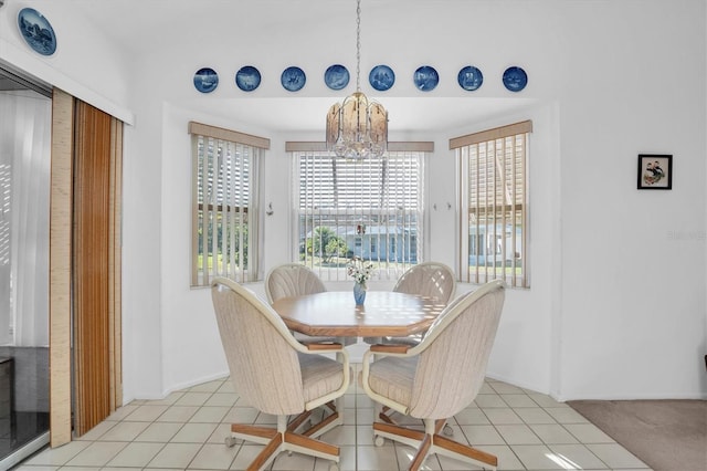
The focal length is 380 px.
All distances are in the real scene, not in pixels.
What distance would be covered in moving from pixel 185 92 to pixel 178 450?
2.43 m

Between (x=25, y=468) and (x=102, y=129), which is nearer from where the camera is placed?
(x=25, y=468)

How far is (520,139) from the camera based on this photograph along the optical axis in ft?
10.3

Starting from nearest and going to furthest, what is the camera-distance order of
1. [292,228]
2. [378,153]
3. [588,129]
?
[378,153], [588,129], [292,228]

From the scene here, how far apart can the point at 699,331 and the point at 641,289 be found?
555 mm

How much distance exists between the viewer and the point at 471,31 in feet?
9.29

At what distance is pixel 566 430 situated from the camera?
7.66 ft

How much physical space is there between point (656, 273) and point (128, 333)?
3.93 m

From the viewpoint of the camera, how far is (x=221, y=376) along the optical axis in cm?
324

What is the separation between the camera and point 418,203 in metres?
3.71

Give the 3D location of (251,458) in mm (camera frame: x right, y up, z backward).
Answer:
(-550, -1197, -2023)

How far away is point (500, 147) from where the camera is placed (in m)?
3.26

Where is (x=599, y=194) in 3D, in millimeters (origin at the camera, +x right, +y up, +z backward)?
(1821, 307, -2787)

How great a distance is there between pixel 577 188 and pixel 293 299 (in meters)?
2.23

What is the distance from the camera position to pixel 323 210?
3.75 m

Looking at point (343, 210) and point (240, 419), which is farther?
point (343, 210)

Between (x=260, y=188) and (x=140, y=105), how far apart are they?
1.17 meters

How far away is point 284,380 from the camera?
1.73 metres

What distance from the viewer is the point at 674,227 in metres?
2.80

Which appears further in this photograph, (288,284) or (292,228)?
(292,228)

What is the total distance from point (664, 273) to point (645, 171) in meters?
0.77

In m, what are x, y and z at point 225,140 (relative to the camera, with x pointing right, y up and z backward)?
(-1.12, 0.83, -3.31)

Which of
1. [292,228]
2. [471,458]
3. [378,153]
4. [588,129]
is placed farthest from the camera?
[292,228]
